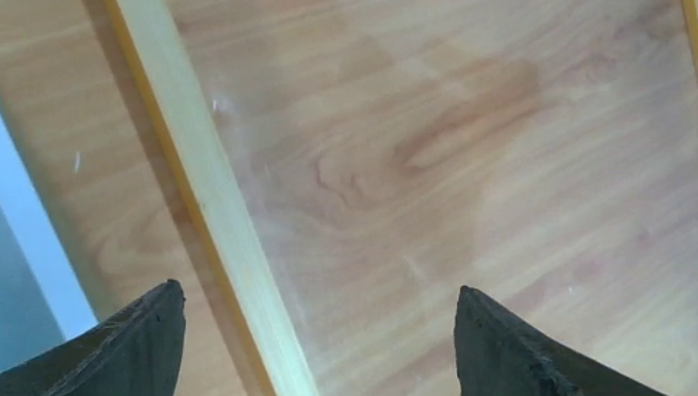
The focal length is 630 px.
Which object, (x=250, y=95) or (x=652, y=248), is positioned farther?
(x=652, y=248)

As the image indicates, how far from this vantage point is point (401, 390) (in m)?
0.29

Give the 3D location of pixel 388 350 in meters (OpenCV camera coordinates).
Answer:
(0.017, 0.069, 0.282)

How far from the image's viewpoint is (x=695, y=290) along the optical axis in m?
0.39

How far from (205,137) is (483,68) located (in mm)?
148

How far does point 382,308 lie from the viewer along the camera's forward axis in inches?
11.02

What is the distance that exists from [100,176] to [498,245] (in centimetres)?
18.9

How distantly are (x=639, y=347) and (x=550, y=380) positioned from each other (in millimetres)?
314

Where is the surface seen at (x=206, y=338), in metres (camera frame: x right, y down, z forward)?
(-0.056, 0.055, 0.241)

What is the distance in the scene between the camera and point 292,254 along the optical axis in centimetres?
25.8

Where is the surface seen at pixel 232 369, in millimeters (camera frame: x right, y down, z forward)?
(-47, 69, 246)

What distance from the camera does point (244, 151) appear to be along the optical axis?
24.7 centimetres

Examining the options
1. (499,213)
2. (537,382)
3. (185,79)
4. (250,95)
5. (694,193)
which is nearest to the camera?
(537,382)

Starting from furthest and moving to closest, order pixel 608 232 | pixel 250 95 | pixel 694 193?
1. pixel 694 193
2. pixel 608 232
3. pixel 250 95

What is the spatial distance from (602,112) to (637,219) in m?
0.07

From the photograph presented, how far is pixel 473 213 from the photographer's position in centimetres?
30.4

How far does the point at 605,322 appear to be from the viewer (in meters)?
0.35

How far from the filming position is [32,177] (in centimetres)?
21.0

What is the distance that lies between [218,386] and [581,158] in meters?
0.22

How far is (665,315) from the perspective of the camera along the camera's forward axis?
0.38 meters

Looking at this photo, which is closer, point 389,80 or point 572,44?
point 389,80

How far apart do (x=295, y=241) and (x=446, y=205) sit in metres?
0.08
